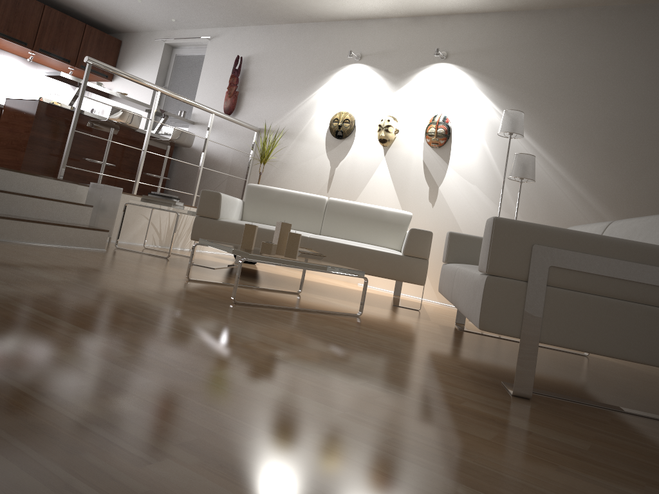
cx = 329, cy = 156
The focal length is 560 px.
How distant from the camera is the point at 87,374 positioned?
1.25 metres

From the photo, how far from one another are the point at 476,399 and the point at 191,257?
80.1 inches

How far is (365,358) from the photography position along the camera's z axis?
202 cm

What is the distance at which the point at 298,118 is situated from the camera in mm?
6367

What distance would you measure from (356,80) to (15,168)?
3.57m

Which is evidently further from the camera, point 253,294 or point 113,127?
point 113,127

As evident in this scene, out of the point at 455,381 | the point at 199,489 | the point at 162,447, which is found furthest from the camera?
the point at 455,381

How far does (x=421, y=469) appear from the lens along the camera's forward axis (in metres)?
1.07

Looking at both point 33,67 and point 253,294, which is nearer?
point 253,294

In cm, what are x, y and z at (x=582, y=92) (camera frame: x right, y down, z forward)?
(217, -55, 483)

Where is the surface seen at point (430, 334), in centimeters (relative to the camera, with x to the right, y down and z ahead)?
(53, 93, 295)

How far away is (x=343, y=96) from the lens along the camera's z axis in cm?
611

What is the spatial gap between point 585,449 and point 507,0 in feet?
14.5

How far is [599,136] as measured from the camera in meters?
4.69

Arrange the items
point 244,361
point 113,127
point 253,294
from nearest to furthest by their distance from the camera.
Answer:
point 244,361 < point 253,294 < point 113,127

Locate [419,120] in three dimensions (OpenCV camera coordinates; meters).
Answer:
(0.89, -0.36, 5.58)

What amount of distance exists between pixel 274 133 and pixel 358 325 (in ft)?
12.9

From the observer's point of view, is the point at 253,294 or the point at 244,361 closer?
the point at 244,361

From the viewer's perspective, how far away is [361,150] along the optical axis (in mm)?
5845

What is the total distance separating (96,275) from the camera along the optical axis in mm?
2794

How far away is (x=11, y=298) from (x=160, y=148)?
17.2 feet

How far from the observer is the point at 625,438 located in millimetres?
1592

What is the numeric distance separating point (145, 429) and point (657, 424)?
5.52ft
